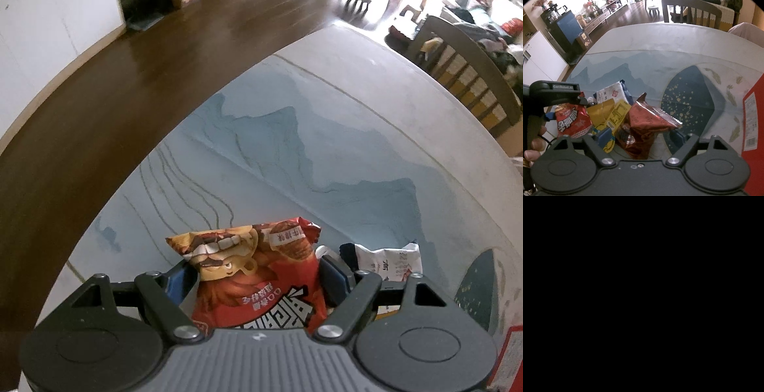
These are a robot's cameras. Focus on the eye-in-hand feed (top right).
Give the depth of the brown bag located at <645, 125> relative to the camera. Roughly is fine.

Maybe 0.13 m.

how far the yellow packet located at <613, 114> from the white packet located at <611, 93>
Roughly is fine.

0.05 m

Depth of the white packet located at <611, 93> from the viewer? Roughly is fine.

0.21 m or so.

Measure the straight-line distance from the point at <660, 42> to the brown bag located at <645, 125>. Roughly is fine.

I'd say 0.25 m.

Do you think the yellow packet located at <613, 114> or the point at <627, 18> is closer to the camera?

Should be the yellow packet located at <613, 114>.

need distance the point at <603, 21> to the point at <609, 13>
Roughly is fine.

approx 0.36 m

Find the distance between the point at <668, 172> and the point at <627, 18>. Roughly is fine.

roughly 3.22 m

